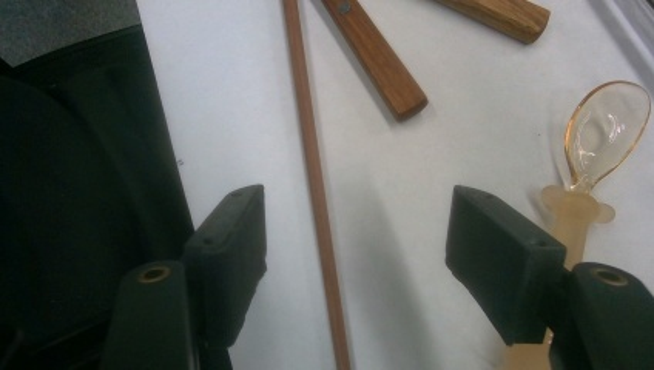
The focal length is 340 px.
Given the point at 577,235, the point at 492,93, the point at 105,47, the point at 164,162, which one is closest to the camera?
the point at 577,235

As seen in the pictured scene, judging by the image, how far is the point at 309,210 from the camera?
0.150m

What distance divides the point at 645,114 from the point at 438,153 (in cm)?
9.7

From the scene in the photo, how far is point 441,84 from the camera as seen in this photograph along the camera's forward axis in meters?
0.161

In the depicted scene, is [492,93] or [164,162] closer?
[492,93]

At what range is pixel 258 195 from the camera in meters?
0.097

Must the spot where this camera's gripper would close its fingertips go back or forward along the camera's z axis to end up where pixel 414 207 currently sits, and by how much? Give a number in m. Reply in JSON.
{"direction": "forward", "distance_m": 0.036}

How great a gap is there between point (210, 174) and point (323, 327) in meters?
0.085

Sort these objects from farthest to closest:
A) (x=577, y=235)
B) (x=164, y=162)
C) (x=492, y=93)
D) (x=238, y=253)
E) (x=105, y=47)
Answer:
(x=105, y=47)
(x=164, y=162)
(x=492, y=93)
(x=577, y=235)
(x=238, y=253)

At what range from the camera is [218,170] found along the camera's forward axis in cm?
15.6

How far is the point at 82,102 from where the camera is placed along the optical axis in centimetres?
22.3

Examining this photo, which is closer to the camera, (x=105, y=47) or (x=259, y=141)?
(x=259, y=141)

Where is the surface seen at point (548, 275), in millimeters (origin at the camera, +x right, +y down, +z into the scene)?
(45, 18, 67)

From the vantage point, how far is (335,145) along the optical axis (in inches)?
6.16

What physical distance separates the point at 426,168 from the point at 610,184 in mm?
81

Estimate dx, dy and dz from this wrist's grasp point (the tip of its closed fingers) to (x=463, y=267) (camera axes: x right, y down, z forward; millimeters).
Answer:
(28, 16, -23)

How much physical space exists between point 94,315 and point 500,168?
0.219m

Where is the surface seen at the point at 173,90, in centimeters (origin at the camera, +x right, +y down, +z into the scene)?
(-7.6, -4.7, 16.7)

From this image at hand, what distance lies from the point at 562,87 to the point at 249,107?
15.0 cm

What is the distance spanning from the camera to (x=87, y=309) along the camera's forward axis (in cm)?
17.8

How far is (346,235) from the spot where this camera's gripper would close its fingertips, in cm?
3.8

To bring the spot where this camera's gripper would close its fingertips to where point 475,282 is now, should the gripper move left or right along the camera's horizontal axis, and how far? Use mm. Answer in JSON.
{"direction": "right", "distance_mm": 29}

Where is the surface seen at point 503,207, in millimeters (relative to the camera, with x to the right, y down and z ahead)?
(44, 6, 83)

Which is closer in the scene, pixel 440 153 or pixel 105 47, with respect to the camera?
pixel 440 153

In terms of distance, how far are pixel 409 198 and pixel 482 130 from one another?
0.156 feet

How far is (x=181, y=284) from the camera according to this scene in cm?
6.2

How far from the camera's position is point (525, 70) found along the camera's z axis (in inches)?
6.34
